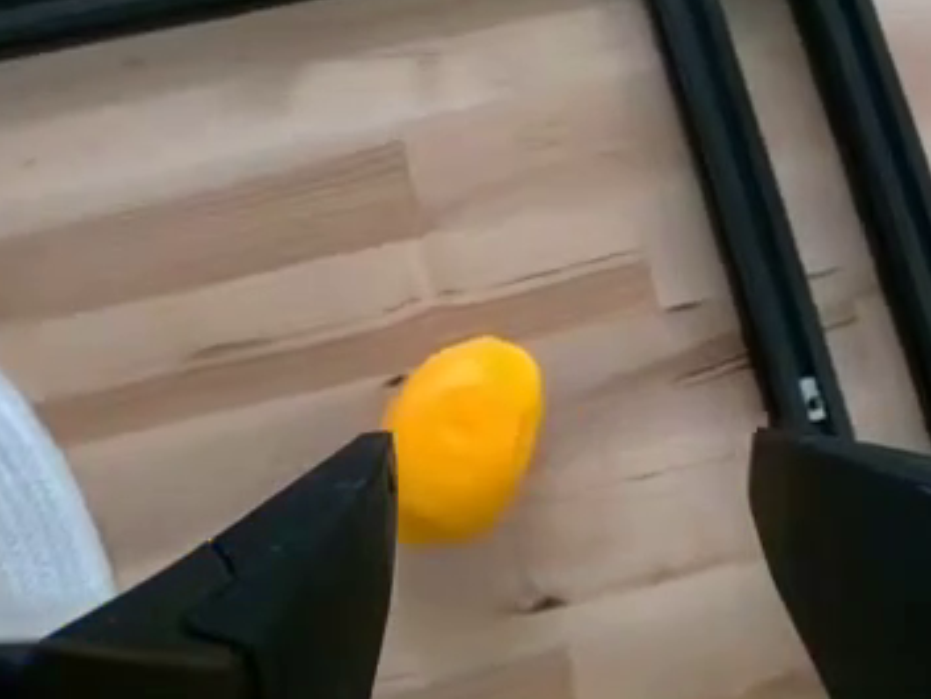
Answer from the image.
Q: 200 mm forward along the gripper axis — would that still leave it short of the yellow lemon at 462,420? Answer yes or no.
A: No
Q: Is it a move to the right to line the TCP up with the yellow lemon at 462,420? Answer yes or no.
A: No
